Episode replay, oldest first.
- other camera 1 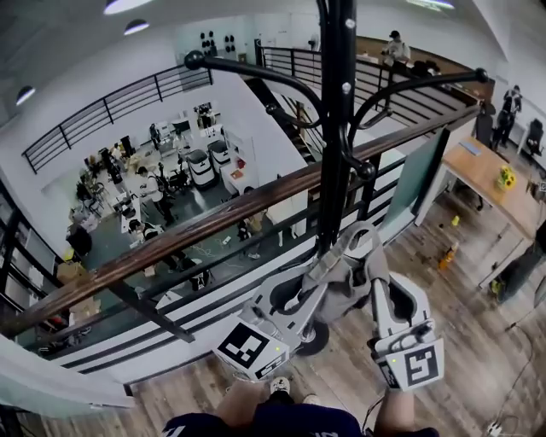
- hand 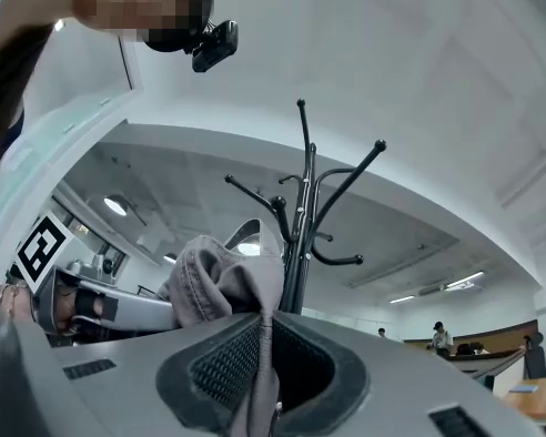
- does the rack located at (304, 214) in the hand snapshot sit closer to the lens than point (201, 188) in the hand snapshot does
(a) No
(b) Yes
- b
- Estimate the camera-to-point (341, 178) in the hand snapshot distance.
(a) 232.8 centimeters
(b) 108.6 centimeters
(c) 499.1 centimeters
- b
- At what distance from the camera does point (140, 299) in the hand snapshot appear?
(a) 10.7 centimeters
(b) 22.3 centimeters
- a
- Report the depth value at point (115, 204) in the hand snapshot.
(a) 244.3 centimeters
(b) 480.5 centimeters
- a
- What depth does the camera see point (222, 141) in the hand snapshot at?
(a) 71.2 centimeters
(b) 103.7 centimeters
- b
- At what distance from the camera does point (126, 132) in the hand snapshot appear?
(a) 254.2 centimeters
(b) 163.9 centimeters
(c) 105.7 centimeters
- c
